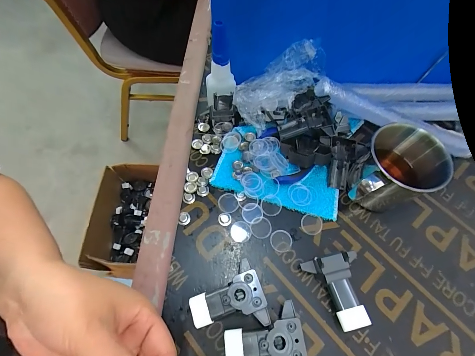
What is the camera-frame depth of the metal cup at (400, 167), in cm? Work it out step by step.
Edges: (362, 170), (453, 170)
Physical size parallel to the image plane ≈ 9.5 cm
Size in pixels = 453 - 362 = 91 px
Focal length ≈ 250 px
Distance = focal length · physical size / size in pixels = 250 · 9.5 / 91 = 26.1 cm
